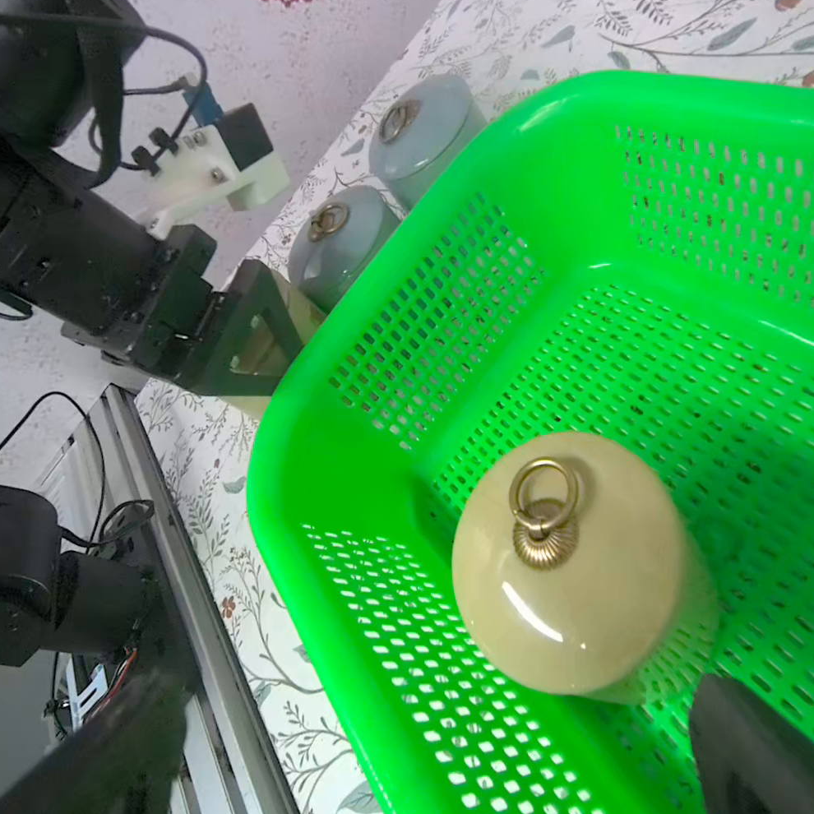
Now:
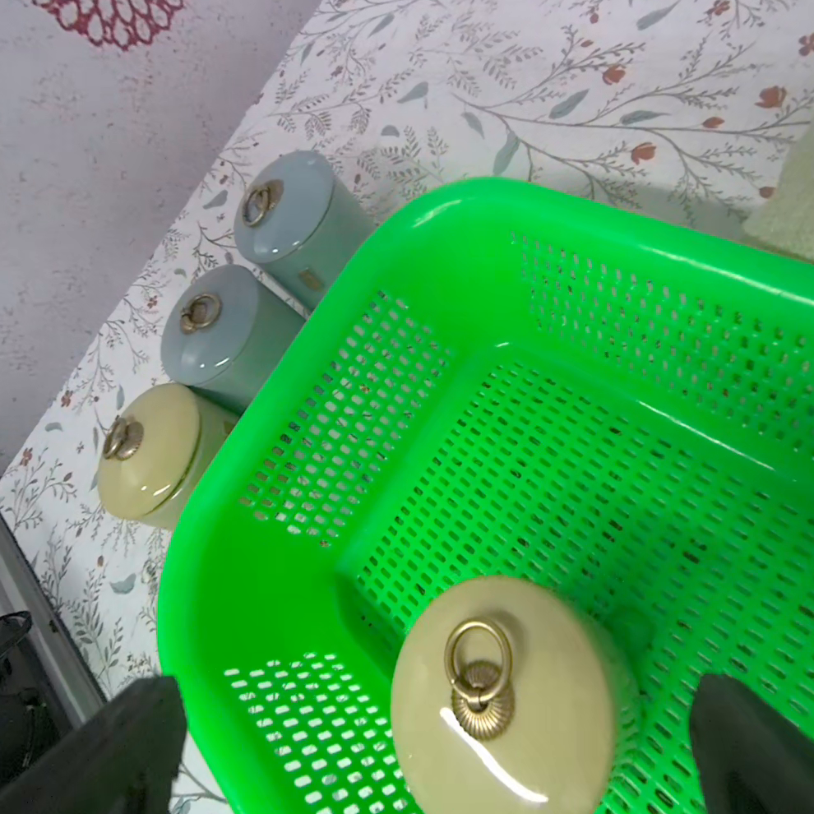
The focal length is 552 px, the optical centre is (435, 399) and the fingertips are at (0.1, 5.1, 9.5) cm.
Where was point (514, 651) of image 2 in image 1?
[582, 493]
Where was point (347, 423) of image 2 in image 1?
[437, 326]
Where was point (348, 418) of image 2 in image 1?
[438, 321]
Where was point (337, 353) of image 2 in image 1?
[430, 253]
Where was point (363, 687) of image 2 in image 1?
[428, 576]
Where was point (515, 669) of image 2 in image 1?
[581, 510]
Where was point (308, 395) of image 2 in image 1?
[401, 287]
